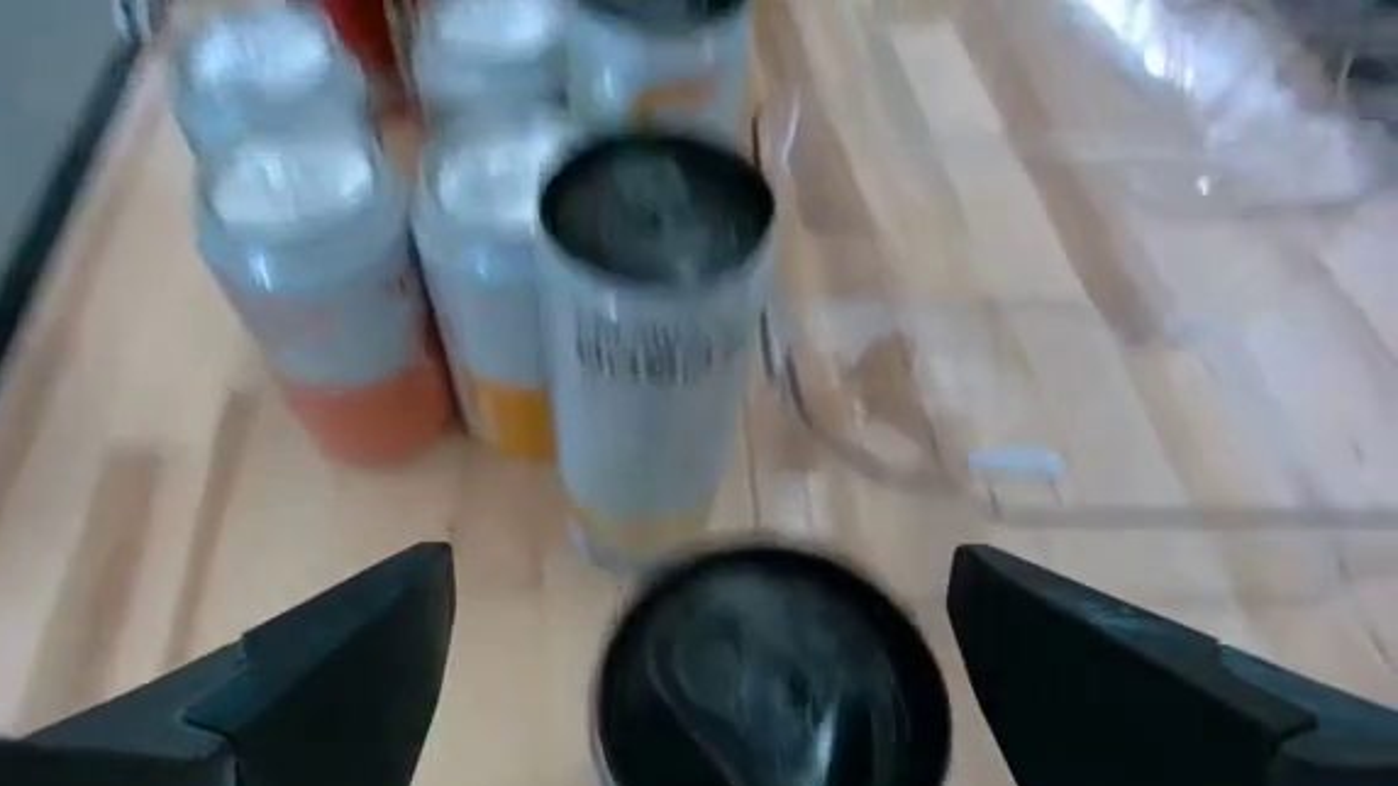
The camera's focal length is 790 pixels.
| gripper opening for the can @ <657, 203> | 2.0 inches |
